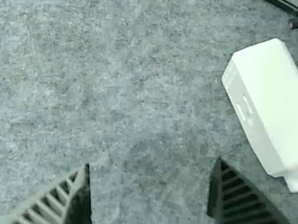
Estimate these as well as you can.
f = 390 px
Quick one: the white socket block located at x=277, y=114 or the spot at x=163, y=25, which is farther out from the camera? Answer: spot at x=163, y=25
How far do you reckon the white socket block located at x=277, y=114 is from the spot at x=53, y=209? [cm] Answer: 8.7
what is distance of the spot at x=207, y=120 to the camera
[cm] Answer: 17.6
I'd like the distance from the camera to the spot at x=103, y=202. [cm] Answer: 16.5
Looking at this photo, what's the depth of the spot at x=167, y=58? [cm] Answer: 18.5
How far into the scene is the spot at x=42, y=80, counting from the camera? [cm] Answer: 18.3
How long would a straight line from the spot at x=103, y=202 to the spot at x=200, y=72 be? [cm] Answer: 7.3
